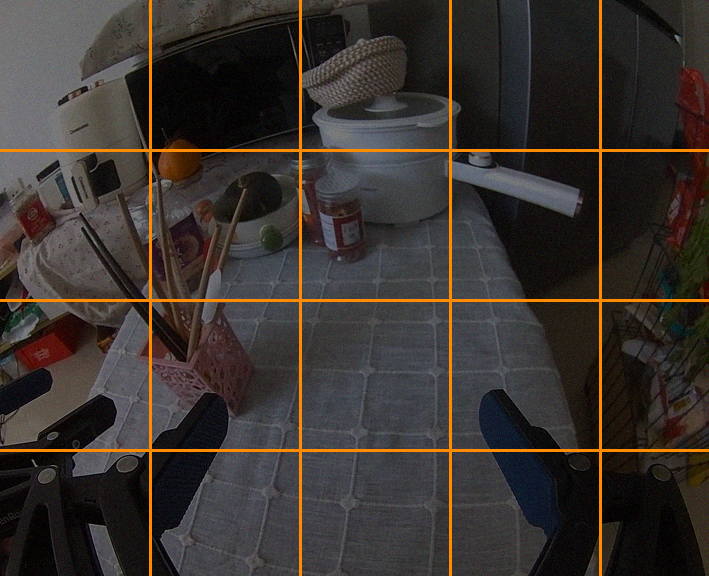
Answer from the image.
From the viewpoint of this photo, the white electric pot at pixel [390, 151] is 42.5 cm away.
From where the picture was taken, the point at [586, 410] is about 54.1 cm away.
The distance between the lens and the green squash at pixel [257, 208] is 47.2 cm.
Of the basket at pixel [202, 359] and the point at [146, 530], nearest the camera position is the point at [146, 530].
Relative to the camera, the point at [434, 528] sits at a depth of 21.6 cm.
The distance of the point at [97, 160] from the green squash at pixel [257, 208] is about 46.9 cm.
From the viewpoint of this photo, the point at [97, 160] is 51.5 cm away.
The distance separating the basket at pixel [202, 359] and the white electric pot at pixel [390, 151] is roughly 35.7 cm.
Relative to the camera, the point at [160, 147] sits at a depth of 53.5 cm.
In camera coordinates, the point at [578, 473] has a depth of 6.1 cm.
